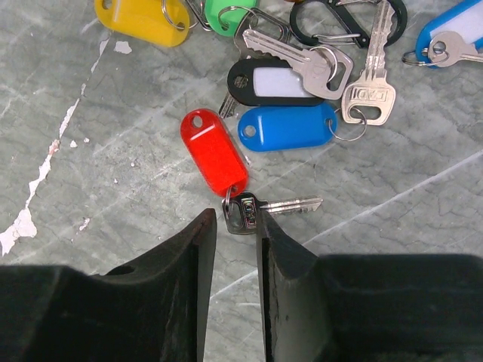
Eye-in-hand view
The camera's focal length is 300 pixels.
Query: the red key tag at (205, 137) how wide
Result: About 2.1 cm across.
Query: the blue key at (267, 128) how wide
Result: About 2.0 cm across.
Query: How long is the blue key at (267, 128) in actual size?
Result: It measures roughly 4.8 cm.
Query: Report the point-to-point distance between the red key tag at (205, 137) and the yellow key at (139, 19).
Result: Looks like 6.5 cm.
Query: What is the longest dimension of the red key tag at (205, 137)?
Result: 4.9 cm or so.
